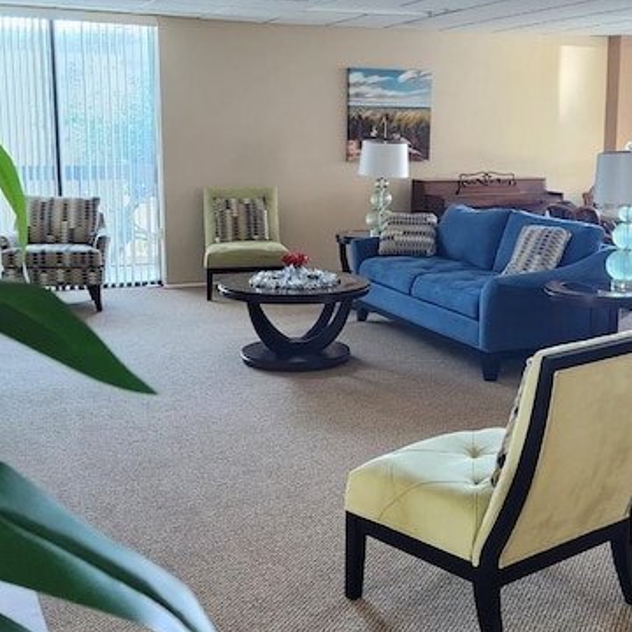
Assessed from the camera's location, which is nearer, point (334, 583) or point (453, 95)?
point (334, 583)

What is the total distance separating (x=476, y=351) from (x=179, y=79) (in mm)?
4240

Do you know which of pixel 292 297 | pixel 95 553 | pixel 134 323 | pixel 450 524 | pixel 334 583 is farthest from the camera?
pixel 134 323

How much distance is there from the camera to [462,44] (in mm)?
9441

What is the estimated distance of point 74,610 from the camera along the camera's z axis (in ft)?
10.1

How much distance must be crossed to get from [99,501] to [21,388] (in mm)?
1836

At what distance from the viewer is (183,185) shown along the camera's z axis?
28.5 feet

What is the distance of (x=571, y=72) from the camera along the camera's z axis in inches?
393

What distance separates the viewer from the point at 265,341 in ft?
19.4

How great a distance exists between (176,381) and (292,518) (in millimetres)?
2104

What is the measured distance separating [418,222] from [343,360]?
6.15ft

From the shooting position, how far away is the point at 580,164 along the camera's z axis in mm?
10218

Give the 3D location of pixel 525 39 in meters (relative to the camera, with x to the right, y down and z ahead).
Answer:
(2.21, -2.92, 9.65)

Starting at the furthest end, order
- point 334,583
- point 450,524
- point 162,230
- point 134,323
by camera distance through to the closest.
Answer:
point 162,230, point 134,323, point 334,583, point 450,524

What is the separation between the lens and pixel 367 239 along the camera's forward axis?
7.42 meters

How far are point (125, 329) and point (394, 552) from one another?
410 cm

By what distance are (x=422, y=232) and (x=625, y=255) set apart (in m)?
2.31

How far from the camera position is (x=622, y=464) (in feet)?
8.88

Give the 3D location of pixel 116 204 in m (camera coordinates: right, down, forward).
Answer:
(-1.82, -1.03, 8.66)

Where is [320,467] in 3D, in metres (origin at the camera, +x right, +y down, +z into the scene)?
(0.02, 0.67, 4.18)

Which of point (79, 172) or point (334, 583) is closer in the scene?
point (334, 583)

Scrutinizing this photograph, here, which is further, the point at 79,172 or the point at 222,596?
the point at 79,172

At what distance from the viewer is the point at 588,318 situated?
18.6 feet
